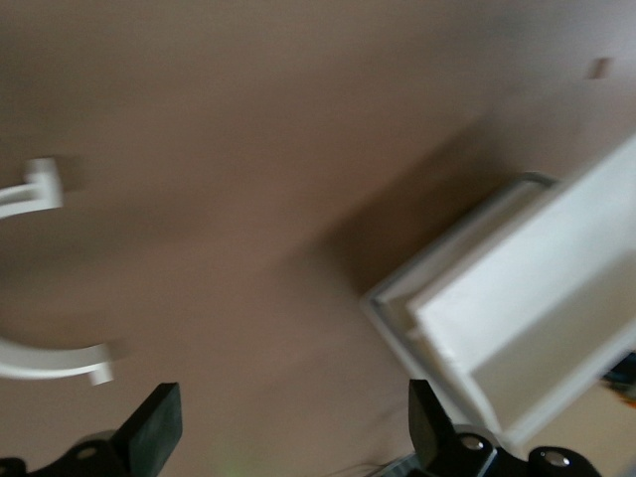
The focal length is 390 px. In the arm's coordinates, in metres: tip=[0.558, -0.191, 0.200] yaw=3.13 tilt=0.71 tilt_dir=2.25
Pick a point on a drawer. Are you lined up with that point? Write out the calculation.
Drawer: at (516, 329)
Where the gripper would land if lowered vertically: (186, 195)
Error right in the image: about 0.257 m
Error up in the image: about -0.149 m
Image right, in the arm's axes = (cos(yaw), sin(yaw)) = (cos(3.13), sin(3.13)) = (-1.000, 0.012)
Image up, in the arm's axes = (-sin(yaw), cos(yaw)) = (-0.012, -1.000)
Move = error right * image right + error up * image up = 0.257 * (-1.000, 0.012) + (-0.149) * (-0.012, -1.000) = (-0.255, 0.152) m
Target = tip + move = (0.558, -0.191) + (-0.255, 0.152) = (0.303, -0.039) m
Distance to move = sqrt((-0.255)^2 + 0.152^2) = 0.297 m
Lined up (within 0.02 m)? 0.297 >= 0.02, so no
